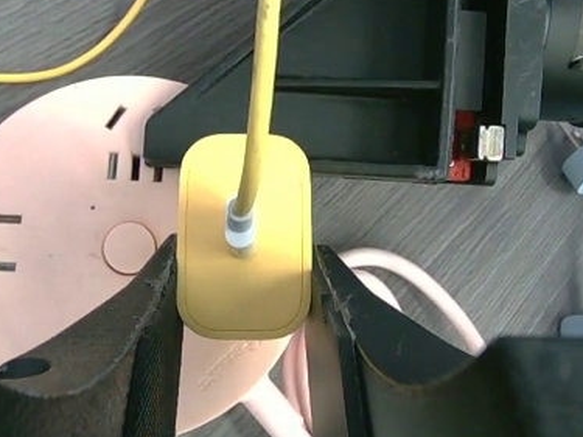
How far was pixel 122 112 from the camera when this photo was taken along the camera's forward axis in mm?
171

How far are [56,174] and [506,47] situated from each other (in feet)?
0.404

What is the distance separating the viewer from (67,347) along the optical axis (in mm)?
84

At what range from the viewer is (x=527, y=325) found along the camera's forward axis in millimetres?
306

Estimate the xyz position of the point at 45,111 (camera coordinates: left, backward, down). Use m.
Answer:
(0.068, -0.165, -0.030)

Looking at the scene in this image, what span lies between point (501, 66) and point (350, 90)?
3.9cm

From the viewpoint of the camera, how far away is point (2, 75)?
18.6 cm

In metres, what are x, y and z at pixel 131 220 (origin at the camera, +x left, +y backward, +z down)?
(0.044, -0.168, 0.000)

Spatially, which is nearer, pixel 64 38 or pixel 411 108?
pixel 411 108

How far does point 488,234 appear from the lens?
11.76 inches

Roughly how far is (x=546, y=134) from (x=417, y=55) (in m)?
0.197

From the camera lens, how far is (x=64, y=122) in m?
0.166

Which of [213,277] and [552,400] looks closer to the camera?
[552,400]

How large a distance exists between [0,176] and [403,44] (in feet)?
0.376

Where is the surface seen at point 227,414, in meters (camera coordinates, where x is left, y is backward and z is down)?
(0.023, -0.218, 0.069)

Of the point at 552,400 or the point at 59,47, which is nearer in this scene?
the point at 552,400

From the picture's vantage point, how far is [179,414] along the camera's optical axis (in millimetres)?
163

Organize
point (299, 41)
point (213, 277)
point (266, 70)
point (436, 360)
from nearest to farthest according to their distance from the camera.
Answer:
point (436, 360) < point (266, 70) < point (213, 277) < point (299, 41)

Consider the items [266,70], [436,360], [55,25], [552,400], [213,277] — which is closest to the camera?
[552,400]

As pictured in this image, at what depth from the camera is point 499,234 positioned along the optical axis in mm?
303

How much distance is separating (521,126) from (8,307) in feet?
0.467

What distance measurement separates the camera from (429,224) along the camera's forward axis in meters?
0.279

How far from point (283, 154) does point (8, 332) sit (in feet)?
0.294
